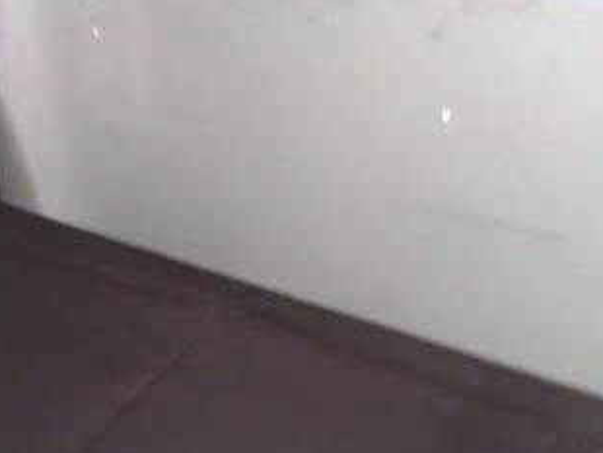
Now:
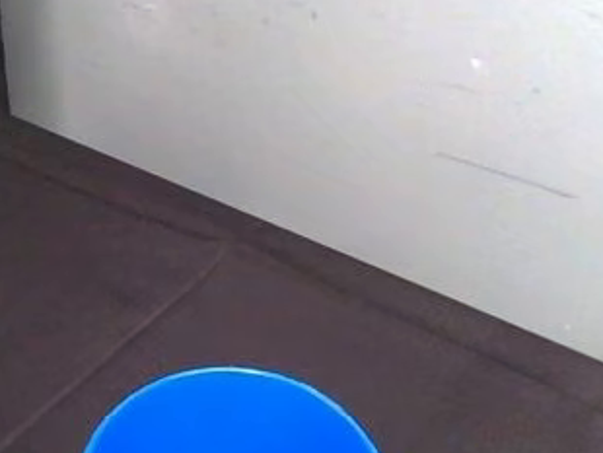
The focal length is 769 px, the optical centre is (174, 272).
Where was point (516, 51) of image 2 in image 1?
[483, 101]
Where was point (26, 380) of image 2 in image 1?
out of view
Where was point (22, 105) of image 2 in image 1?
[11, 192]
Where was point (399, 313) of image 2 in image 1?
[389, 363]
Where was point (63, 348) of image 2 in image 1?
[54, 422]
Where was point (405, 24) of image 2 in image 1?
[374, 84]
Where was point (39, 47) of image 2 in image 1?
[27, 136]
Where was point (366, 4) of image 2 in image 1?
[335, 69]
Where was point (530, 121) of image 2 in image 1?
[505, 167]
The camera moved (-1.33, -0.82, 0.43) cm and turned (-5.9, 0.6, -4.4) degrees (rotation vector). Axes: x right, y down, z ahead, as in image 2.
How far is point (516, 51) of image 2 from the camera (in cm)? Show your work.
Same point in image 1: (483, 101)
Lens distortion: small
Corrected for the turn = (483, 101) rotated by (5.9, -0.6, 4.4) degrees = (497, 41)
Shift in x = 497 - 516 = -19 px
Pixels from centre = 497 - 174 = 323 px
Depth = (focal length × move right - pixels from centre × move ahead) / shift = (769 × (-1.33) - 323 × 0.43) / (-19) = (-1022.77 - 138.89) / (-19) = -1161.66 / (-19) = 61.1 cm
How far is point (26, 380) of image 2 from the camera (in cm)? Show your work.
Same point in image 1: out of view, so can't triangulate
Depth ≈ 39.2 cm
